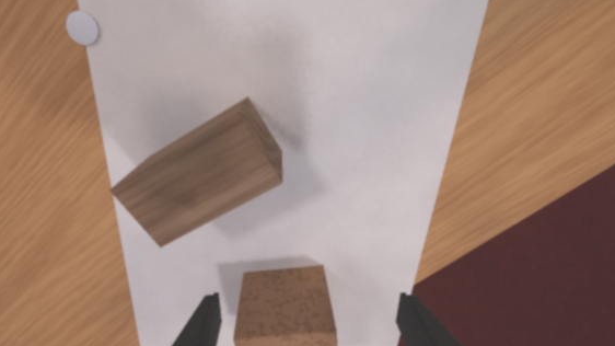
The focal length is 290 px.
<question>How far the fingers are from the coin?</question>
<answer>approximately 8.3 inches</answer>
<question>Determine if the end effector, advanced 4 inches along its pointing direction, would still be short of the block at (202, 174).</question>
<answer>no</answer>
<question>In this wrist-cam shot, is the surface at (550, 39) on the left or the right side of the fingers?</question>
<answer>right</answer>
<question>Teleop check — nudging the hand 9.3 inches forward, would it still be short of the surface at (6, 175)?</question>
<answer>no</answer>
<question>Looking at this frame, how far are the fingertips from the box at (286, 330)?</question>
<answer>approximately 4.0 inches</answer>
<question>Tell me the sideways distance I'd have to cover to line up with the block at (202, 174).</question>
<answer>2.2 inches left</answer>
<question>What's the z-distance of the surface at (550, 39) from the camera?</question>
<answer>approximately 7.5 inches</answer>
